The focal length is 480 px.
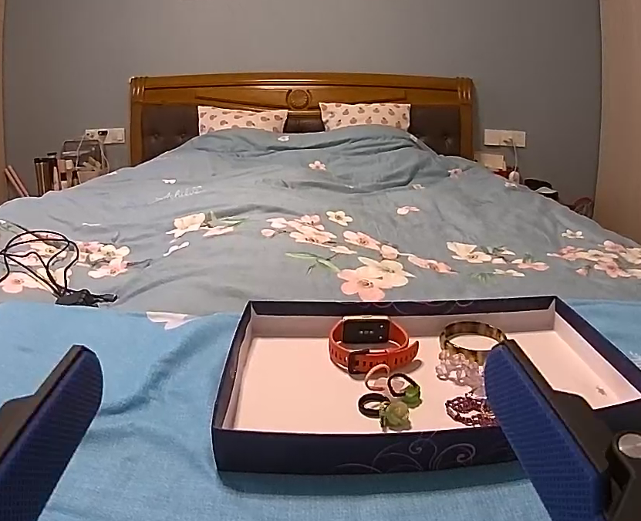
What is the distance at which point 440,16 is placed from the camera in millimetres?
2209

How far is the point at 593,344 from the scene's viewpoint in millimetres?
354

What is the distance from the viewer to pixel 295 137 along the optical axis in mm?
2094

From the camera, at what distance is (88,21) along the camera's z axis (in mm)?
2195

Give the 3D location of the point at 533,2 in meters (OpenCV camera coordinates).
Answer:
(1.212, -1.387, 2.164)

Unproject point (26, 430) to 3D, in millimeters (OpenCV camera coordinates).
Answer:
(-53, 33, 71)

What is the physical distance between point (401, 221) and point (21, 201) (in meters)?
1.071

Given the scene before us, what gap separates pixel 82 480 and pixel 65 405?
188 mm

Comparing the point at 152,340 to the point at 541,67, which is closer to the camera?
the point at 152,340

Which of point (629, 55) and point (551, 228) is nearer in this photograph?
point (551, 228)

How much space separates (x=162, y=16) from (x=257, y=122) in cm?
84.6

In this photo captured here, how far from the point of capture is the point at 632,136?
6.768 ft

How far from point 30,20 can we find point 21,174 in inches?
37.72

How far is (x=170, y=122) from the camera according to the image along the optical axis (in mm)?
2273

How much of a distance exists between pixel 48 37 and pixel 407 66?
207.0 cm

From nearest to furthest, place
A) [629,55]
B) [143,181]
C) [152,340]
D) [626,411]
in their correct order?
[626,411] → [152,340] → [143,181] → [629,55]

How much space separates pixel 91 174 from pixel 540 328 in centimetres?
245.8

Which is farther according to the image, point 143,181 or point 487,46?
point 487,46

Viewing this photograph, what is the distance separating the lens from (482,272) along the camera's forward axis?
80.9cm

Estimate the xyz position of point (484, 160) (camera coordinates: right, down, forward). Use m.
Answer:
(0.898, -0.524, 2.438)

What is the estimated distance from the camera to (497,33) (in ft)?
7.311

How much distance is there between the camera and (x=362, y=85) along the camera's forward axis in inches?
88.91

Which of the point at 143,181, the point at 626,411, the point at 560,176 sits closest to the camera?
the point at 626,411
